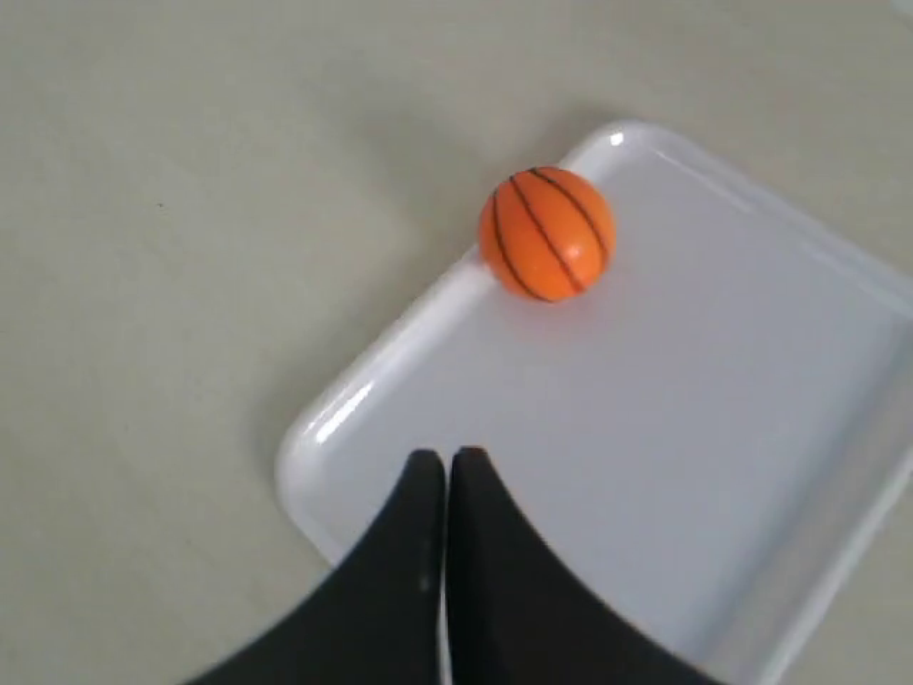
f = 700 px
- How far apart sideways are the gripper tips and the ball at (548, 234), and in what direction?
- 4.0 centimetres right.
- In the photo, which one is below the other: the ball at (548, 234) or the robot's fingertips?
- The robot's fingertips.
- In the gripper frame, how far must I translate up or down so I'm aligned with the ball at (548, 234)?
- 0.3 centimetres up.
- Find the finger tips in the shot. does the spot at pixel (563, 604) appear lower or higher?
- Lower.
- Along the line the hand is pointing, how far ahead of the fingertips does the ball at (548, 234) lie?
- 17.2 centimetres.
